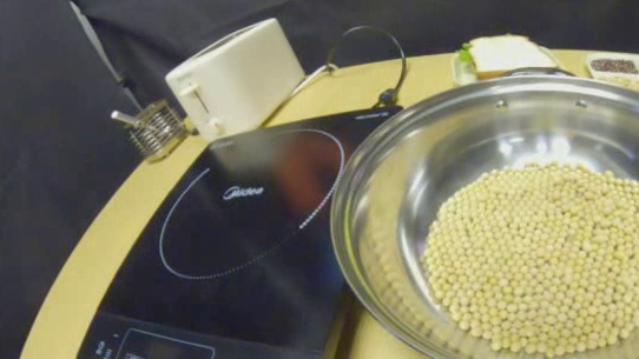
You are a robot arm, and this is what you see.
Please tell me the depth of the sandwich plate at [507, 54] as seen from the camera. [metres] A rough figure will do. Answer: About 0.46m.
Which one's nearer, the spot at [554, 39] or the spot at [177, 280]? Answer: The spot at [177, 280].
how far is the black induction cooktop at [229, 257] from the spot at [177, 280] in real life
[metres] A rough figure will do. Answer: About 0.06m.
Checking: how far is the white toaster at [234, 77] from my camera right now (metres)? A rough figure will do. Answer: About 0.54m.
